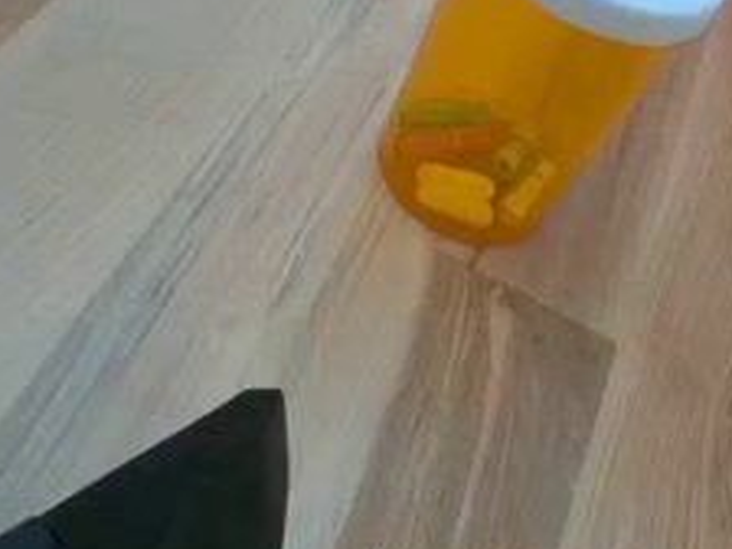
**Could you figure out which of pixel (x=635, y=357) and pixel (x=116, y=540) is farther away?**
pixel (x=635, y=357)

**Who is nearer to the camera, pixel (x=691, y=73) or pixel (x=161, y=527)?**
pixel (x=161, y=527)

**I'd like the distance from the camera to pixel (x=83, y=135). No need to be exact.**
~0.20 meters

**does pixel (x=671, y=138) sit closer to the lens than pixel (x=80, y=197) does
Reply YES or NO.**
NO

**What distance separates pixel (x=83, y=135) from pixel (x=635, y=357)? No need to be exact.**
~0.11 meters

